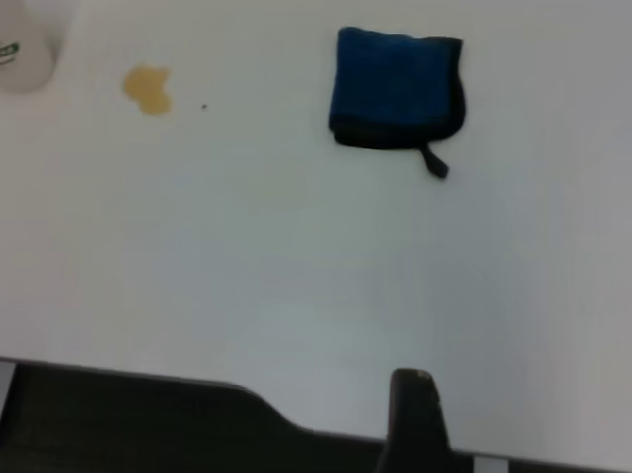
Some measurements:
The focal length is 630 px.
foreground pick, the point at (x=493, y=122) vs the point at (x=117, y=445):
The point at (x=493, y=122).
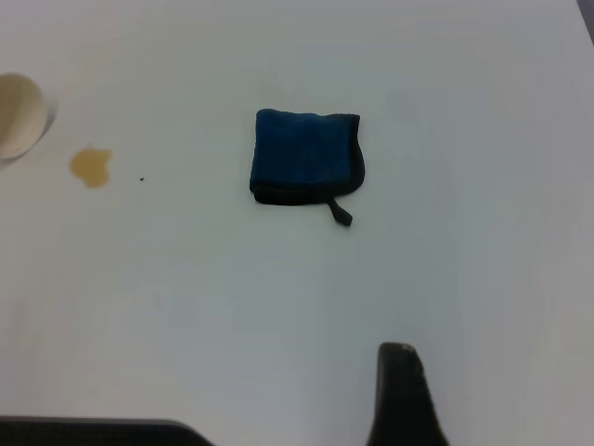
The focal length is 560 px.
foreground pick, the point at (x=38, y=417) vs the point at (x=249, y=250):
The point at (x=38, y=417).
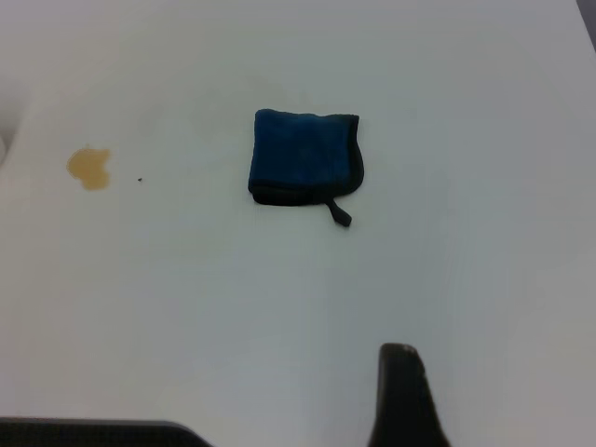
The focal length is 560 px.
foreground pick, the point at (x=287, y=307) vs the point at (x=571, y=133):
The point at (x=287, y=307).
